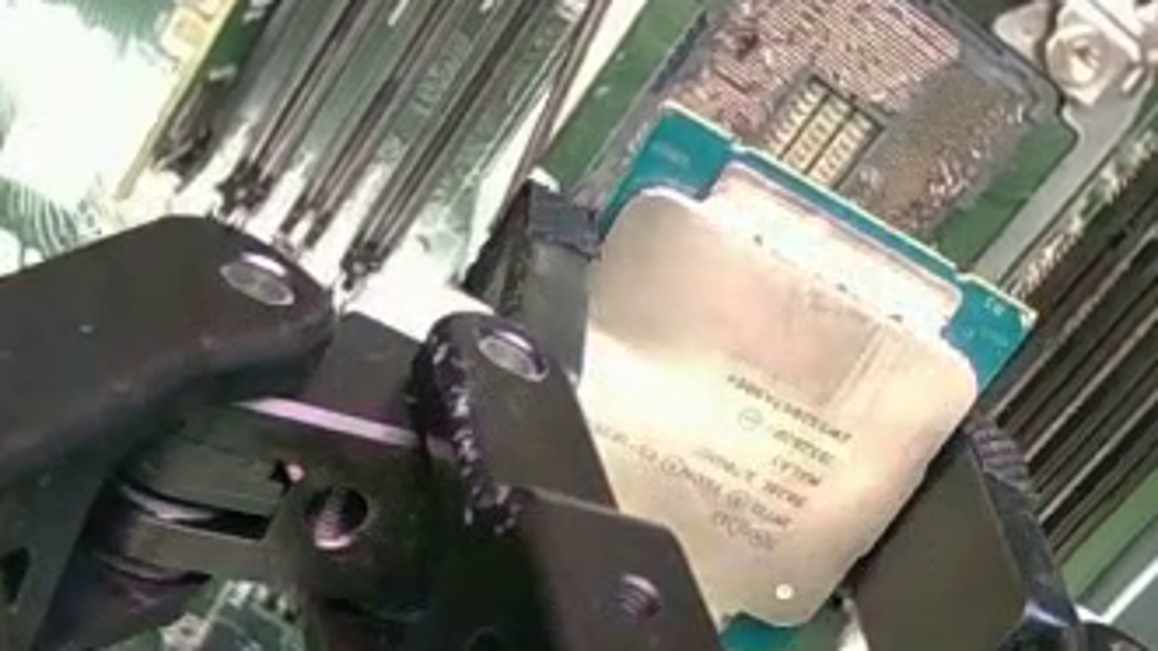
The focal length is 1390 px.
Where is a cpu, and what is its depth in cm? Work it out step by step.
Location: (788, 411)
Opposite edges: (591, 259), (909, 494)
Size in the image = sqrt((909 - 591)^2 + (494 - 259)^2) = 395 px
Actual size ≈ 4.4 cm
Depth = focal length * actual size / size in the image = 1390 * 4.4 / 395 = 15.5 cm
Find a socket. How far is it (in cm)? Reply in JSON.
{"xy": [890, 61], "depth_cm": 20.6}
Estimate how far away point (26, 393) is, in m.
0.084
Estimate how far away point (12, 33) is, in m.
0.205
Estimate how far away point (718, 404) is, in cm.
14.7
